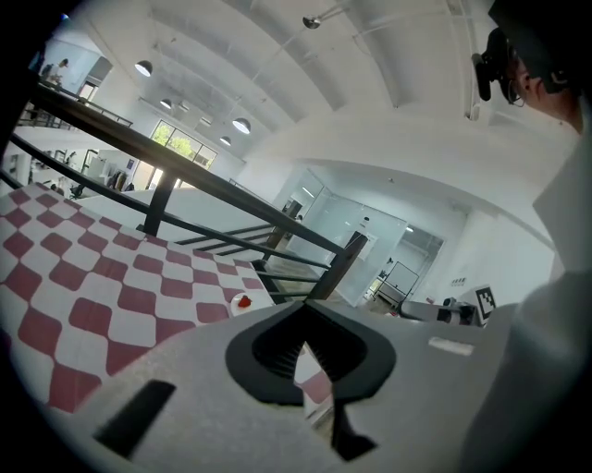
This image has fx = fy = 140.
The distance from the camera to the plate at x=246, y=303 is 0.41 metres.
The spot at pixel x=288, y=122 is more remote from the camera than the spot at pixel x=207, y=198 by 2.08 metres.
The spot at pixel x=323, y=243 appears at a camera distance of 1.20 metres.
